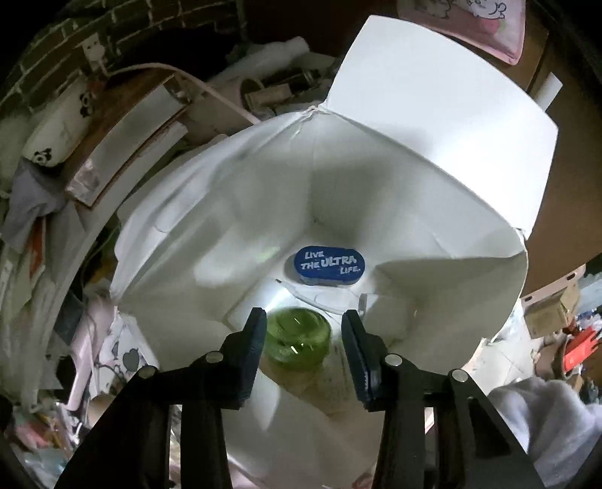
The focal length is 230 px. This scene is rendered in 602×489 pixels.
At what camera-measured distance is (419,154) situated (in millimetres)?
99

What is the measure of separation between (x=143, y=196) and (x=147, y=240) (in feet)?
0.45

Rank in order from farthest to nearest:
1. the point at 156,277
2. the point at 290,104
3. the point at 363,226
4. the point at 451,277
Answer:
the point at 290,104 > the point at 363,226 > the point at 451,277 > the point at 156,277

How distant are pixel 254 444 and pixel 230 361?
0.05 m

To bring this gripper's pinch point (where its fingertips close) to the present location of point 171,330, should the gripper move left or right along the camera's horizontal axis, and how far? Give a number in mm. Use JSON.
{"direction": "left", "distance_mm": 67}

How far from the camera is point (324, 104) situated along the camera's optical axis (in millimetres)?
108

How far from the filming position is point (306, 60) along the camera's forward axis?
0.913 feet

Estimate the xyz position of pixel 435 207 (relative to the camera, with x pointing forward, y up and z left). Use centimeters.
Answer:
(12.0, 2.9, -8.1)

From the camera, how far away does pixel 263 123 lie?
11.0cm

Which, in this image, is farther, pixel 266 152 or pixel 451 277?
pixel 451 277

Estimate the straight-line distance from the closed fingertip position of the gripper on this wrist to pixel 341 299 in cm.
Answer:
9.2

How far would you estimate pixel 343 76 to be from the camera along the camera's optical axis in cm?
9.5

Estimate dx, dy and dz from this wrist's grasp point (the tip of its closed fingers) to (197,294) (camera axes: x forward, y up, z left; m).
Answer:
(0.011, 0.010, 0.068)

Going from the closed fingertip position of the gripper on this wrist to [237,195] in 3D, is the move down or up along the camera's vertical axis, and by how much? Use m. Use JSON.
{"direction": "up", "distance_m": 0.067}

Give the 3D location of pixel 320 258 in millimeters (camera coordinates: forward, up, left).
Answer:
(209, -2, -18)

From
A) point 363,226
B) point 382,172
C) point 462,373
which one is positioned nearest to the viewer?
point 462,373

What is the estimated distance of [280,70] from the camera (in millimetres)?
269

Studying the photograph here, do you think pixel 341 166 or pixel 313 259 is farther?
pixel 313 259

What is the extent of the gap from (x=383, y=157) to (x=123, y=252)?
159mm

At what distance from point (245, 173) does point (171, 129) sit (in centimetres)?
15.4

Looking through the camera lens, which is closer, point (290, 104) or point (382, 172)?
point (382, 172)

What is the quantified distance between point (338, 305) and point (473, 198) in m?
0.15

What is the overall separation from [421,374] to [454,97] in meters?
0.12

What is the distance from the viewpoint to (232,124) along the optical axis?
0.20 m

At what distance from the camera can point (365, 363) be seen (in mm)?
76

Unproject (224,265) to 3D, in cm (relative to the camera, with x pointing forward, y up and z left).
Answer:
(15.0, -0.6, 5.1)

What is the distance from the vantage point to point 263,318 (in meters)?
0.11
